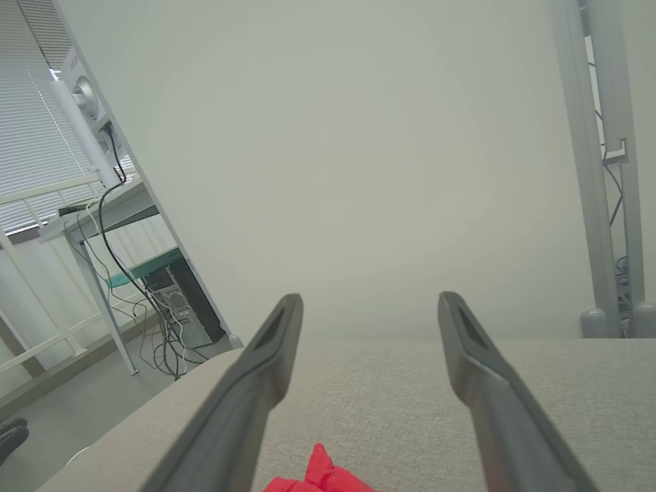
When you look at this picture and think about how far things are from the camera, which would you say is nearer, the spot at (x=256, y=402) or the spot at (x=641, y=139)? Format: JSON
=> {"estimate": "spot at (x=256, y=402)"}
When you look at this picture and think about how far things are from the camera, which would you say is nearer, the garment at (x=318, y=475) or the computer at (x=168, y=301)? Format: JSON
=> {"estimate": "garment"}
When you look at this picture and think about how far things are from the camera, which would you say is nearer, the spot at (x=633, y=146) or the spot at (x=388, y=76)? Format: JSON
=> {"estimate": "spot at (x=633, y=146)"}
